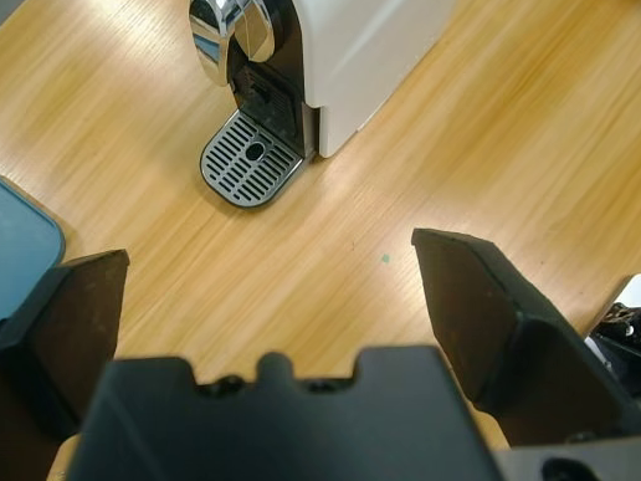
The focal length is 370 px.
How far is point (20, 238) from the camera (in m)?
0.387
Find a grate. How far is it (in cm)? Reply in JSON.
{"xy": [246, 164], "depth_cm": 34.8}
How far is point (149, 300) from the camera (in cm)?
36.5
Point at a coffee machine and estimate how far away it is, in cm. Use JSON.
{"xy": [312, 37], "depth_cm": 19.4}
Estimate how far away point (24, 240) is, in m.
0.386
